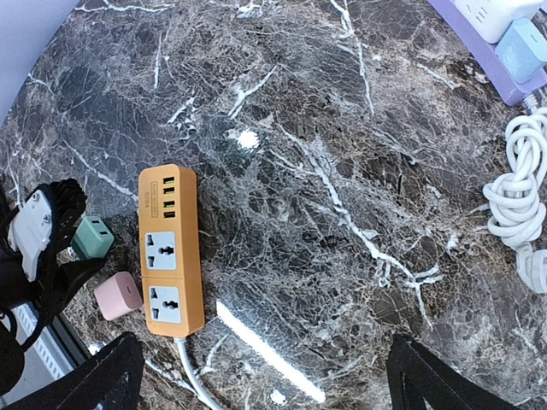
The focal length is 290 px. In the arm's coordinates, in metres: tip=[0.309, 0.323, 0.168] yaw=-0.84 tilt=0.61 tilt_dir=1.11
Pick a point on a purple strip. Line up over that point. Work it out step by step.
Purple strip: at (479, 55)
Going straight down, the gripper lands at: (312, 285)
Gap right in the image ≈ 0.180 m
Gap up in the image ≈ 0.210 m
Image right, in the arm's axes = (cos(yaw), sin(yaw)) = (cos(-0.84), sin(-0.84)) = (0.667, -0.745)
Image up, in the arm's axes = (-sin(yaw), cos(yaw)) = (0.745, 0.667)
Move = gap right × image right + gap up × image up = 0.180 × (0.667, -0.745) + 0.210 × (0.745, 0.667) = (0.277, 0.006) m
Target = tip + move = (0.309, 0.323) + (0.277, 0.006) = (0.586, 0.329) m
Distance to move = √(0.277² + 0.006²) = 0.277 m
Lined up to begin with (within 0.02 m)? 0.277 ≥ 0.02, so no
